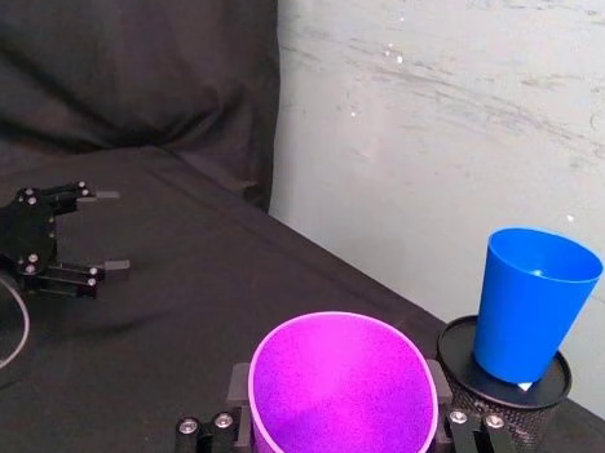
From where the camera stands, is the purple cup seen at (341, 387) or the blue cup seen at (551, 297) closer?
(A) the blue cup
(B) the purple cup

(B) the purple cup

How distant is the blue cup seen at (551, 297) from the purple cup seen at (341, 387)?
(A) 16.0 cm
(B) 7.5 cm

(A) 16.0 cm

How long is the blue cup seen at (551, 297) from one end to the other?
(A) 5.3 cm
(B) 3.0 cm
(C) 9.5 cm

(C) 9.5 cm

